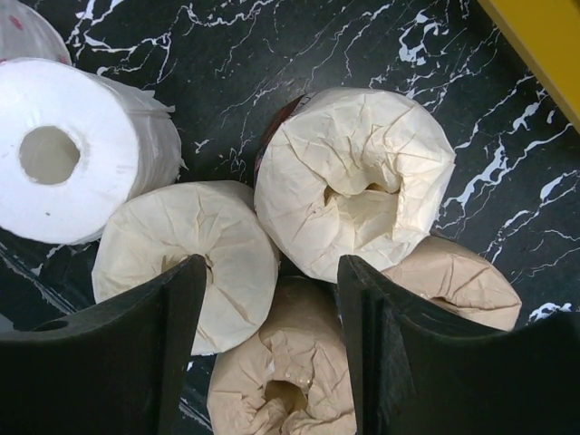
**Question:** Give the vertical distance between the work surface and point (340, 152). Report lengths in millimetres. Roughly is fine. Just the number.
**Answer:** 125

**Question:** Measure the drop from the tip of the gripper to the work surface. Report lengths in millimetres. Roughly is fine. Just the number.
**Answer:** 179

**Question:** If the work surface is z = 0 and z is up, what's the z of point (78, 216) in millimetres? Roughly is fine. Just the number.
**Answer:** 103

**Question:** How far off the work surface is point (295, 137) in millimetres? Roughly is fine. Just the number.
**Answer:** 127

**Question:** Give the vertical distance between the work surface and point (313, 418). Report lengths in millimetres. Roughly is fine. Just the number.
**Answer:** 122

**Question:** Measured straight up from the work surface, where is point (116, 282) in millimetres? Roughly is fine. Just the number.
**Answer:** 118

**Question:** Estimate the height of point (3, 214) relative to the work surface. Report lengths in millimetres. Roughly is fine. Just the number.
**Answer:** 102

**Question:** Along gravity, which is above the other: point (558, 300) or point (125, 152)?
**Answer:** point (125, 152)

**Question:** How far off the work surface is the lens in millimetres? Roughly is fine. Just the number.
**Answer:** 322

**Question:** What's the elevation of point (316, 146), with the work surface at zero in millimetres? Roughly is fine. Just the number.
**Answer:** 126

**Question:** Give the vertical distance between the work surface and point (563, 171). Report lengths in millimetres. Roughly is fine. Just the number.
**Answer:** 0

